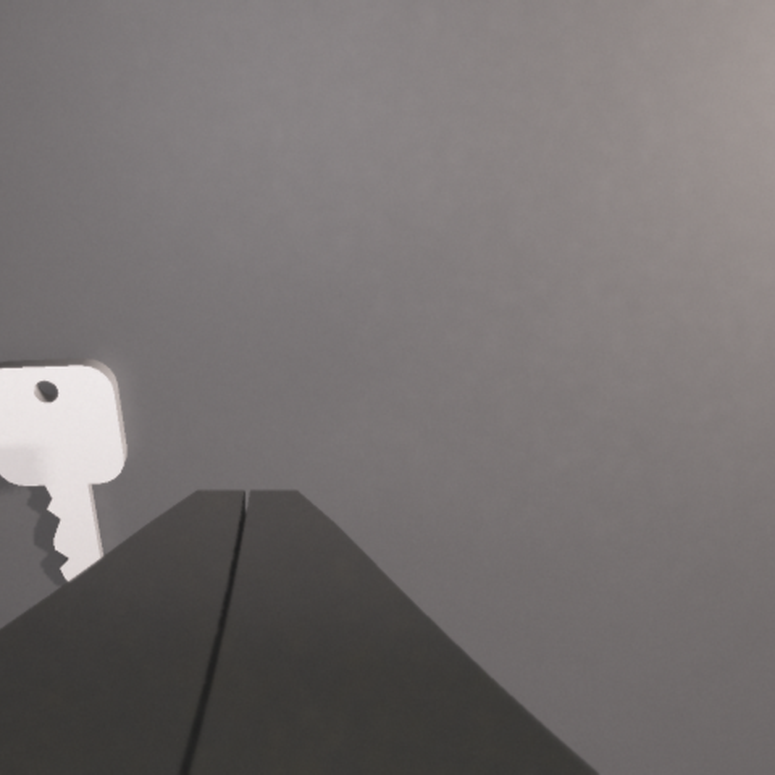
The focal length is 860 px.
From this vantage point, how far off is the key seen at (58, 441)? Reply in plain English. About 14.1 cm from the camera.
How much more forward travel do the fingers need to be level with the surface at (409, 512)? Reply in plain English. 2.7 cm more.
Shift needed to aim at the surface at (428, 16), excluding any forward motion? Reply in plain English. Shift 2.5 cm to the right and 6.4 cm up.
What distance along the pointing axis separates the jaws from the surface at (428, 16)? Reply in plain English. About 2.5 cm, forward only.
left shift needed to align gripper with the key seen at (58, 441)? Yep
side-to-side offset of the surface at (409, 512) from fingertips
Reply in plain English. About 2.6 cm to the right.
